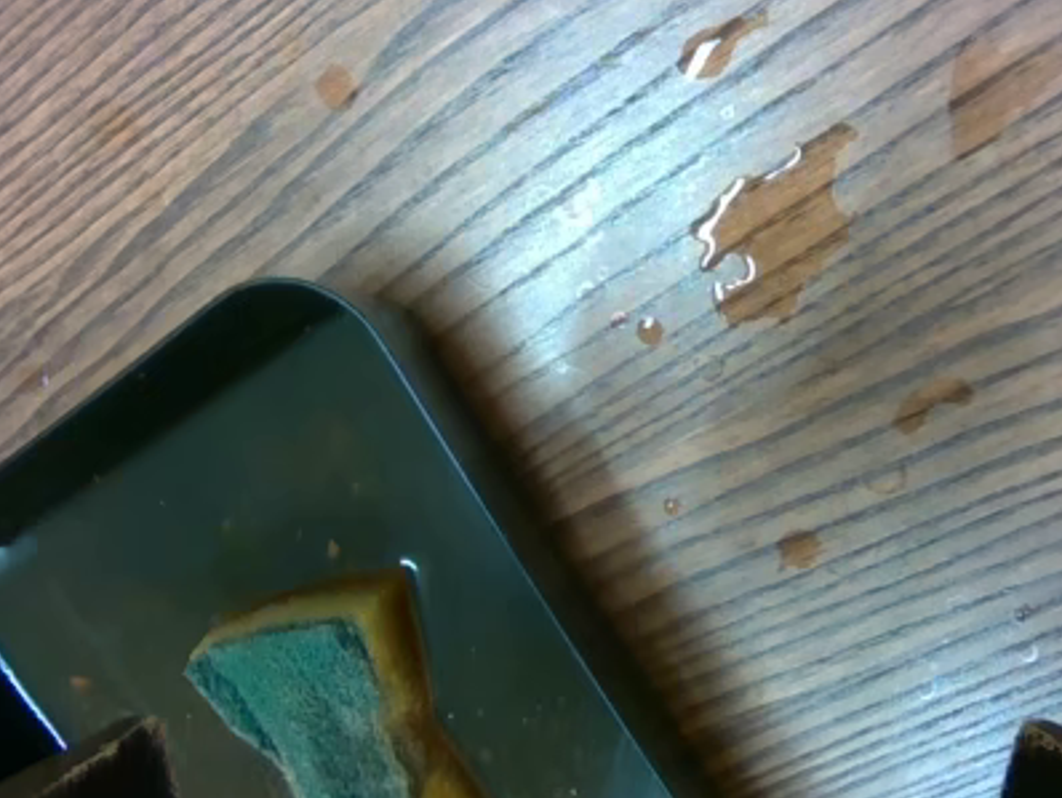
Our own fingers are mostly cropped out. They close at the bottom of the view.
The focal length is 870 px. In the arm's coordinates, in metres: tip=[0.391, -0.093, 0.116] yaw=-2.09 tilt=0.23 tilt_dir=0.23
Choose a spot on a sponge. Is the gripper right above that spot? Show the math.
Sponge: pixel (310, 665)
Going straight down, the gripper lands at: (666, 465)
Offset right in the picture ≈ -0.084 m
Offset up in the picture ≈ -0.049 m
Picture right, in the arm's axes = (cos(yaw), sin(yaw)) = (cos(-2.09), sin(-2.09)) = (-0.496, -0.868)
Picture up, in the arm's axes = (-sin(yaw), cos(yaw)) = (0.868, -0.496)
Move = offset right * picture right + offset up * picture up = -0.084 * (-0.496, -0.868) + (-0.049) * (0.868, -0.496) = (-0.001, 0.097) m
Target = tip + move = (0.391, -0.093) + (-0.001, 0.097) = (0.390, 0.004) m
Length of the move = sqrt((-0.001)^2 + 0.097^2) = 0.097 m
Lined up (within 0.02 m)? 0.097 >= 0.02, so no
